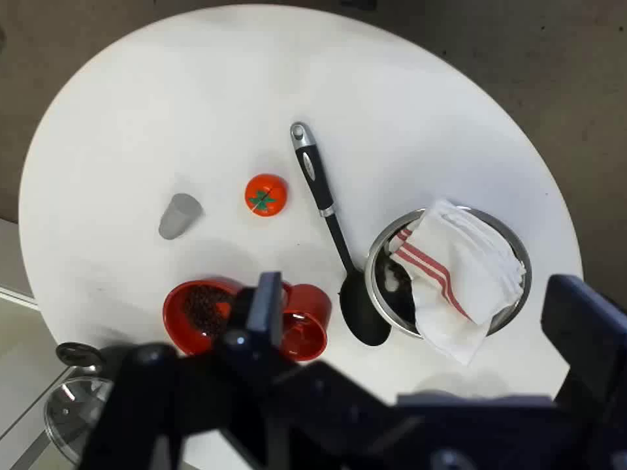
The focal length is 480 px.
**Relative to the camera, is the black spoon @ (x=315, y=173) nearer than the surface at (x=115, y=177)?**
yep

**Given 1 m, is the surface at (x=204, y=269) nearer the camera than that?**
yep

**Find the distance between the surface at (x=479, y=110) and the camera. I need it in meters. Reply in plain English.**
Measured from the camera, the surface at (x=479, y=110) is 0.573 m away.

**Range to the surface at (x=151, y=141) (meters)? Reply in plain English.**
The range from the camera to the surface at (x=151, y=141) is 0.700 m.

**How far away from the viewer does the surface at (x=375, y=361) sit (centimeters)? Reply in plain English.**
The camera is separated from the surface at (x=375, y=361) by 78.0 cm.

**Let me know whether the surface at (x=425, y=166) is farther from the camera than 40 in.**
nope

